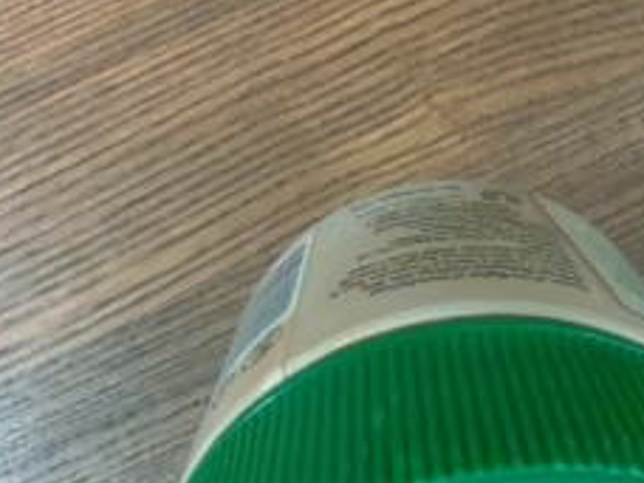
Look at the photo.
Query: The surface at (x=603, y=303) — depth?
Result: 9.1 centimetres
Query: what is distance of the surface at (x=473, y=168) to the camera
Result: 20.4 centimetres
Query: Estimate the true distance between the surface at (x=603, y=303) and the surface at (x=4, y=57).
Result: 16.9 centimetres
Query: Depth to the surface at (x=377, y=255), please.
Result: 10.5 centimetres
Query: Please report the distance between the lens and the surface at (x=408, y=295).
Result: 9.0 centimetres
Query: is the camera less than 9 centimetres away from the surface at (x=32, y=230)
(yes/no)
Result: no
